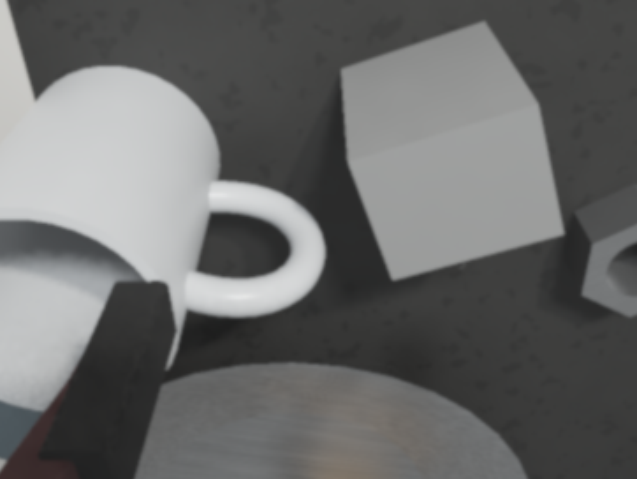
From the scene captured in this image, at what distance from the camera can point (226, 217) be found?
0.824 feet

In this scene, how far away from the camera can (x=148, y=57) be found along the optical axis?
21.5 centimetres

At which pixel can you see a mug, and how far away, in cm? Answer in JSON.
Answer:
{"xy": [108, 187], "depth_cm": 16.5}

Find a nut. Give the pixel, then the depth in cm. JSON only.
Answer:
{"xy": [622, 228], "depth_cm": 23.1}

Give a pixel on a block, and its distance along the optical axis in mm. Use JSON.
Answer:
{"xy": [447, 152], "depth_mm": 166}

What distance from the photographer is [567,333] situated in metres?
0.28

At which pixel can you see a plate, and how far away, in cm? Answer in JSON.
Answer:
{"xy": [289, 455], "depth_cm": 32.4}

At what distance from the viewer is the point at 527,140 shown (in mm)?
164

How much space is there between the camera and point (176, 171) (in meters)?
0.19
